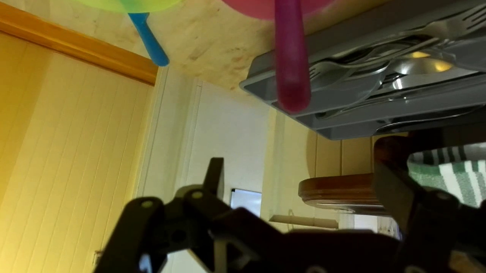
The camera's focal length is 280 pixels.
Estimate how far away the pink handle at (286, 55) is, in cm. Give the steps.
Actual span: about 1.9 cm
Opposite edges: (276, 57), (306, 54)
Apparent span = sqrt((306 - 276)^2 + (57 - 54)^2) = 30 px
Depth = focal length * actual span / apparent span = 280 * 1.9 / 30 = 17.7 cm
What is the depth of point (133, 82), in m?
2.688
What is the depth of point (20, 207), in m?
2.087
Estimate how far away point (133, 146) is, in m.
2.595
